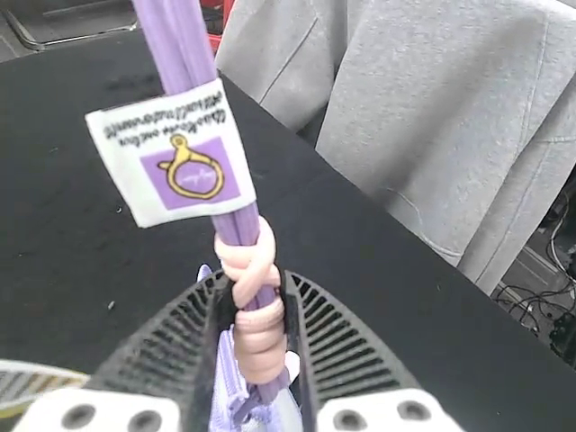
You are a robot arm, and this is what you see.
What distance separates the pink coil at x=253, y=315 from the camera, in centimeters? It's 12.4 centimeters away.
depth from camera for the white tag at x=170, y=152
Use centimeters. About 9.3 centimeters from the camera.
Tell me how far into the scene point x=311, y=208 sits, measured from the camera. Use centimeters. Roughly 48.5 centimeters.
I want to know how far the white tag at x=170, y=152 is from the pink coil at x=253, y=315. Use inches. Somewhere around 2.3 inches.
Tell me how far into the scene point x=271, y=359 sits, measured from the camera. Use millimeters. 130 millimeters, roughly.
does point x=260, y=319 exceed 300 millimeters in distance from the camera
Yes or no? no
